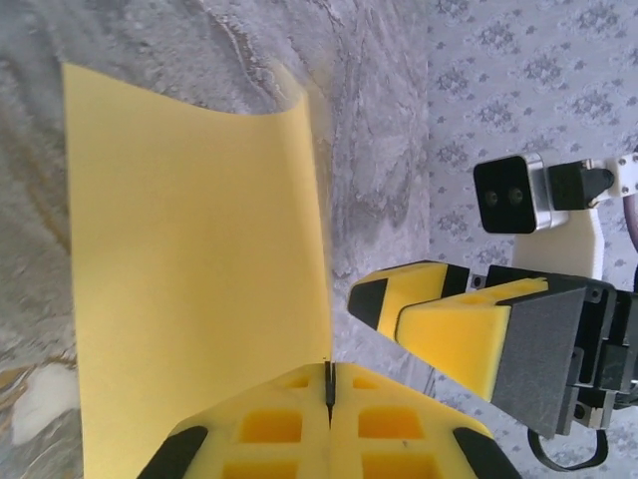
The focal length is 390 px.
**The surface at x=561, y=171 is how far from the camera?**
7.4 inches

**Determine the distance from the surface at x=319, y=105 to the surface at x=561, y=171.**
5.7 inches

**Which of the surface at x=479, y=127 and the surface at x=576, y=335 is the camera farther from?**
The surface at x=479, y=127

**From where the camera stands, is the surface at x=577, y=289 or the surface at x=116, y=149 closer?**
The surface at x=116, y=149

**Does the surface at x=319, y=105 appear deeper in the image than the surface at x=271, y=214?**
Yes

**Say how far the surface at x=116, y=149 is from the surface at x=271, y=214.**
3.5 inches

